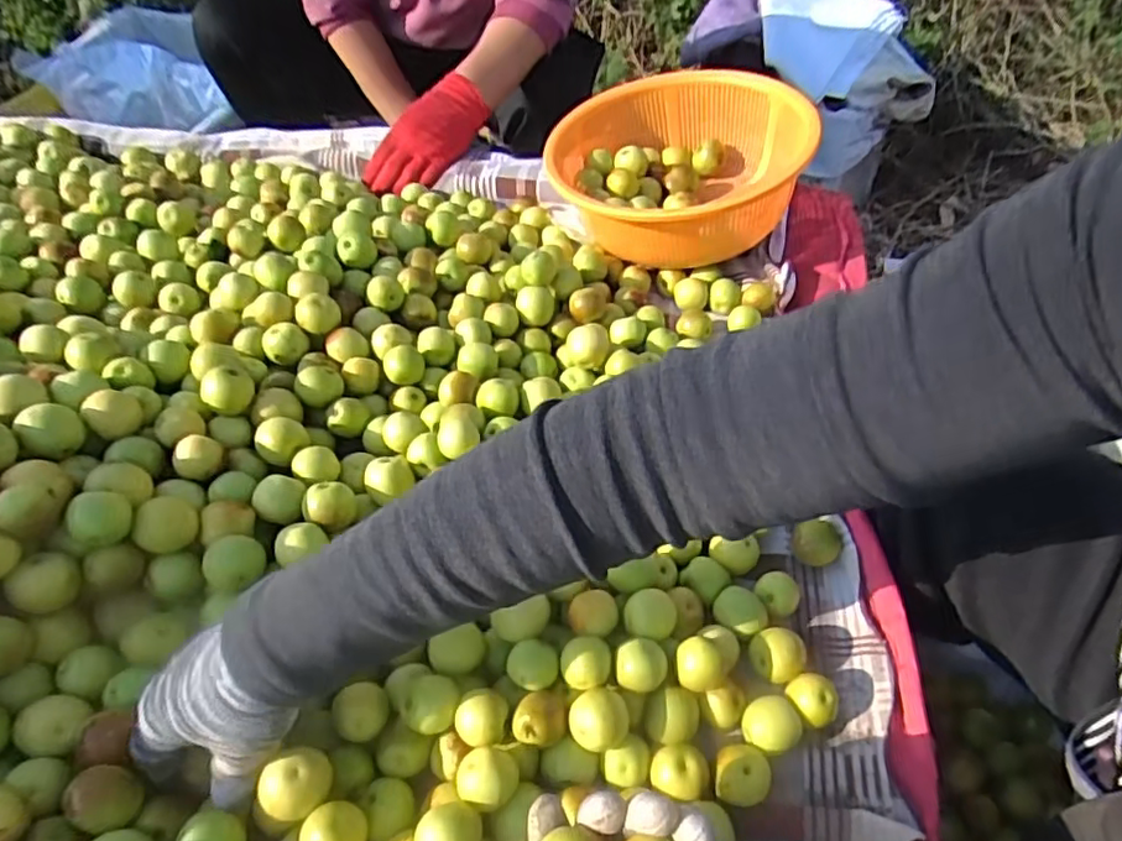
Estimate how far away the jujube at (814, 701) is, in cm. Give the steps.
Opposite edges: (798, 675), (832, 723)
Physical size: about 3.6 cm
Apparent size = sqrt((832 - 798)^2 + (723 - 675)^2) = 59 px
Focal length: about 700 px
Depth = focal length * physical size / apparent size = 700 * 3.6 / 59 = 42.7 cm
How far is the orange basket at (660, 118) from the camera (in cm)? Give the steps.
Opposite edges: (542, 154), (815, 154)
Physical size: about 28.4 cm
Apparent size = 815 - 542 = 273 px
Depth = focal length * physical size / apparent size = 700 * 28.4 / 273 = 72.8 cm
